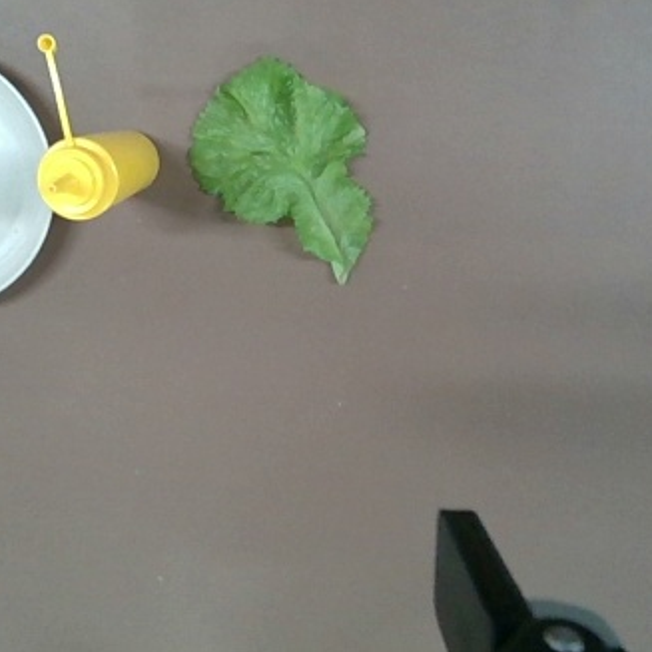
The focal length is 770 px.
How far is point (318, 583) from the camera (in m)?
0.634
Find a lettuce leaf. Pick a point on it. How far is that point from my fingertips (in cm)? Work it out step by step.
Where the fingertips would meet: at (217, 527), depth: about 16.4 cm
Lettuce leaf: at (278, 138), depth: about 56.0 cm
Ahead = object depth - fingertip depth = 56.0 - 16.4 = 39.6 cm
Right of the fingertips: about 1.8 cm
Down from the fingertips: about -13.8 cm
Straight-line distance = sqrt(ahead^2 + right^2 + down^2) = sqrt(39.6^2 + 1.8^2 + (-13.8)^2) = 42.0 cm
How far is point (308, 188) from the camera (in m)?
0.563
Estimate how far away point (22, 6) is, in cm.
56.5
